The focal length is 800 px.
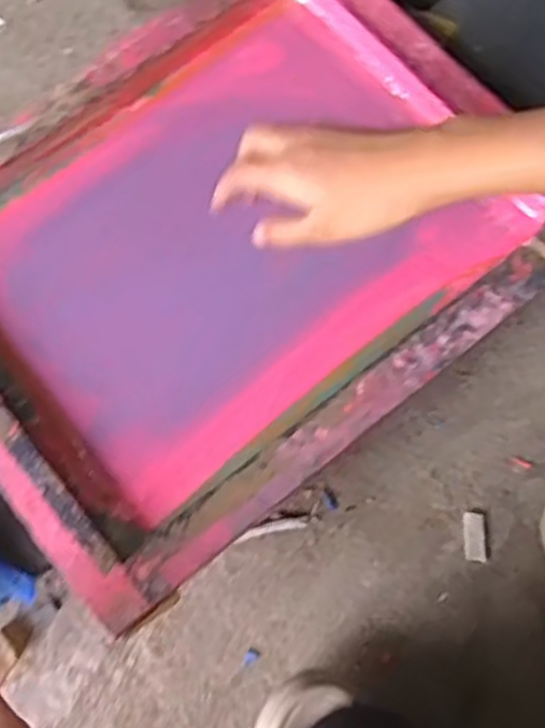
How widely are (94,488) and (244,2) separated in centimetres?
40.6

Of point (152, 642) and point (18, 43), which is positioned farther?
point (18, 43)

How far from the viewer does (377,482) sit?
2.082 feet

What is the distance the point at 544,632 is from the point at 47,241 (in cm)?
47.6

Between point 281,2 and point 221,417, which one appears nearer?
point 221,417

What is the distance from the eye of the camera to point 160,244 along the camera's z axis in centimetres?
61.2

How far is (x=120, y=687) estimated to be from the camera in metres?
0.570

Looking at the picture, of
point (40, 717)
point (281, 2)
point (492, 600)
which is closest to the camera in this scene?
point (40, 717)

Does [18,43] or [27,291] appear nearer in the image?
[27,291]

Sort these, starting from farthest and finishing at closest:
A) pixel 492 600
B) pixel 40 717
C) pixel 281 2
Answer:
1. pixel 281 2
2. pixel 492 600
3. pixel 40 717

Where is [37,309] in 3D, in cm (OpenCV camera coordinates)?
(-17.6, -4.0, 58.4)

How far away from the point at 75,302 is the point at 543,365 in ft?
1.233

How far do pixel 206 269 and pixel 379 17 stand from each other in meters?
0.240

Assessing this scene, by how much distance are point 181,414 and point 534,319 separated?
1.005ft

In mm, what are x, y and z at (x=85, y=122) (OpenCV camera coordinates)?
(-148, -188, 627)

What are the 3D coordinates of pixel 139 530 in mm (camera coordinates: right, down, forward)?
(-93, 117, 543)

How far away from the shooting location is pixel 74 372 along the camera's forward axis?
573 mm

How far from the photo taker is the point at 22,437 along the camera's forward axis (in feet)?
1.745

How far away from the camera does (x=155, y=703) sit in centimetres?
56.8

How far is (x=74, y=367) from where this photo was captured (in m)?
0.575

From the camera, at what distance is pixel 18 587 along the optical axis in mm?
517

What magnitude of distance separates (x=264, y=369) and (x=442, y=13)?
1.095 ft

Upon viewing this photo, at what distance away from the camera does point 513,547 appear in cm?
62.4
